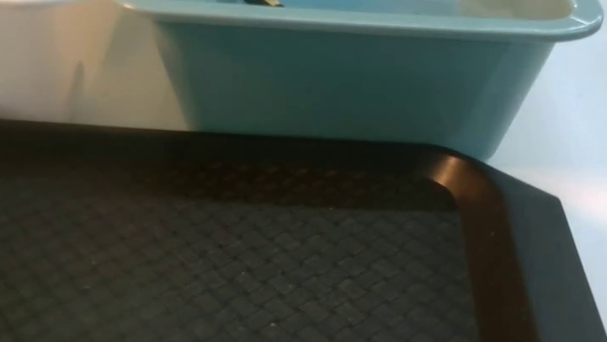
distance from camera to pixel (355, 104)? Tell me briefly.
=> The z-distance from the camera to pixel (355, 104) is 40.4 centimetres.
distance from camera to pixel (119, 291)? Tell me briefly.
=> The z-distance from the camera to pixel (119, 291) is 33.5 centimetres.
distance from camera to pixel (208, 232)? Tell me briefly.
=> The z-distance from the camera to pixel (208, 232) is 37.0 centimetres.
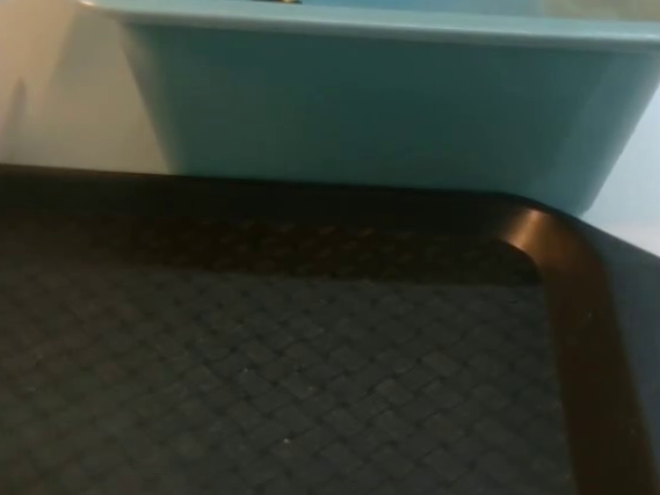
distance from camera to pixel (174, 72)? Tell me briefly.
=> The z-distance from the camera to pixel (174, 72) is 38.6 centimetres.
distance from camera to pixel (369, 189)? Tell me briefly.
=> The z-distance from the camera to pixel (369, 189) is 42.0 centimetres.
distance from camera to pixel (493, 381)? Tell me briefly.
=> The z-distance from the camera to pixel (493, 381) is 34.2 centimetres.
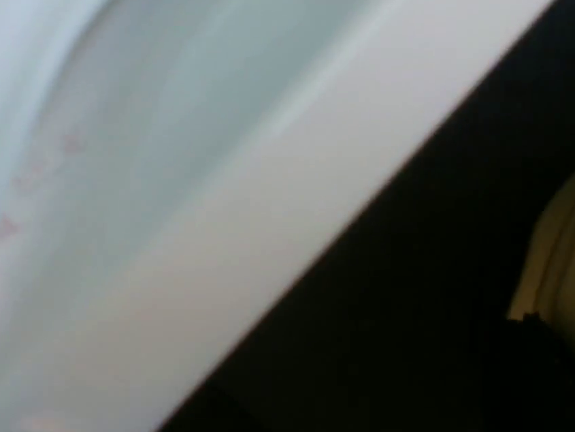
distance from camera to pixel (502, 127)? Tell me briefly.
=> The z-distance from the camera to pixel (502, 127) is 17.4 centimetres.
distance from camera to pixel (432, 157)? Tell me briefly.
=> The z-distance from the camera to pixel (432, 157) is 16.8 centimetres.
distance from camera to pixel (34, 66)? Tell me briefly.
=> The z-distance from the camera to pixel (34, 66) is 13.0 centimetres.
